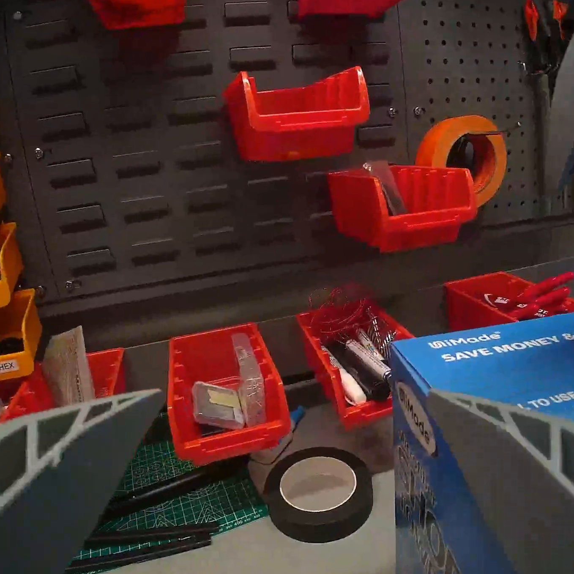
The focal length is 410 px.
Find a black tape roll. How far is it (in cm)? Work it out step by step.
Pixel: (318, 491)
Endpoints: (263, 494), (372, 494)
Span in pixels = 372 − 263 = 109 px
Real span ≈ 10.9 cm
Depth = focal length × real span / span in pixels = 410 × 10.9 / 109 = 41.0 cm
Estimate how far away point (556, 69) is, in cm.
52.9
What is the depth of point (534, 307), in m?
0.46
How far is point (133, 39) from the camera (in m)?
0.42
